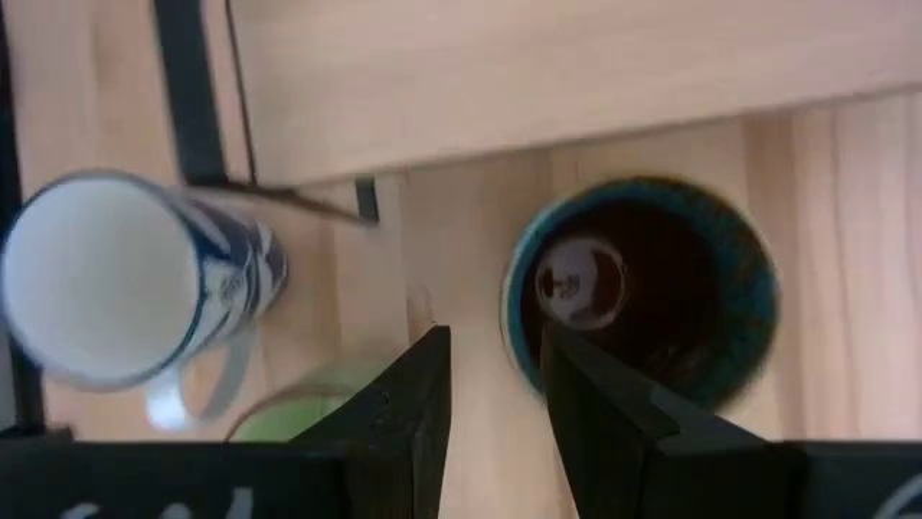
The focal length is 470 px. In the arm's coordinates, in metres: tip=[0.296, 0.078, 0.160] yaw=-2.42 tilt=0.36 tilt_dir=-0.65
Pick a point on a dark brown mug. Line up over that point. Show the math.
Dark brown mug: at (650, 294)
Going straight down, the gripper lands at: (496, 291)
Error right in the picture ≈ 0.083 m
Error up in the picture ≈ 0.000 m
Picture right, in the arm's axes = (cos(yaw), sin(yaw)) = (cos(-2.42), sin(-2.42)) = (-0.751, -0.661)
Picture up, in the arm's axes = (-sin(yaw), cos(yaw)) = (0.661, -0.751)
Move = error right × picture right + error up × picture up = 0.083 × (-0.751, -0.661) + 0.000 × (0.661, -0.751) = (-0.062, -0.055) m
Goal = tip + move = (0.296, 0.078) + (-0.062, -0.055) = (0.234, 0.023) m
Distance to move = √((-0.062)² + (-0.055)²) = 0.083 m
Already lined up (within 0.02 m)? 0.083 ≥ 0.02, so no
